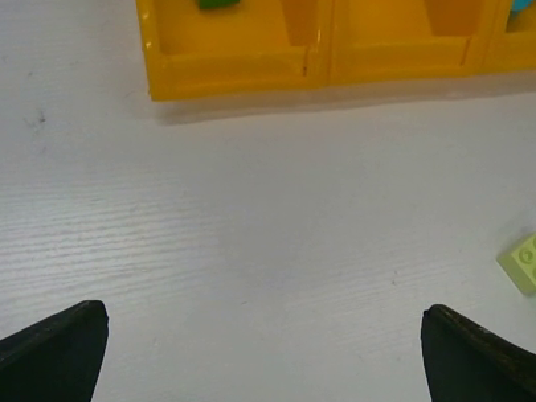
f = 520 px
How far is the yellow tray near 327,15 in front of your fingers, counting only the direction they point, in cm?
24.1 centimetres.
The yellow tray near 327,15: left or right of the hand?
Right.
